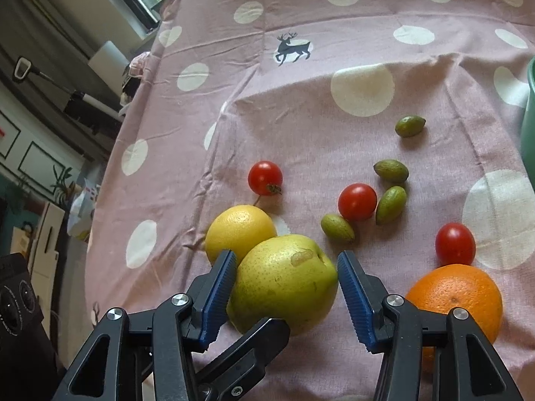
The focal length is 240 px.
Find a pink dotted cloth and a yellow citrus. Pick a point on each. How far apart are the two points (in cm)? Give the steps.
Pink dotted cloth: pixel (327, 49), depth ≈ 30.3 cm
Yellow citrus: pixel (240, 231), depth ≈ 15.5 cm
Offset in the image plane ≈ 26.2 cm
Depth offset = 30.3 − 15.5 = 14.8 cm
Total distance = √(offset in the image plane² + depth offset²) = √(26.2² + 14.8²) = 30.1 cm
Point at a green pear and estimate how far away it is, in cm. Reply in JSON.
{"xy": [285, 283], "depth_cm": 9.8}
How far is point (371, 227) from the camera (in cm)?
16.6
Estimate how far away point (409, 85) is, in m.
0.196
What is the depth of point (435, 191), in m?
0.154
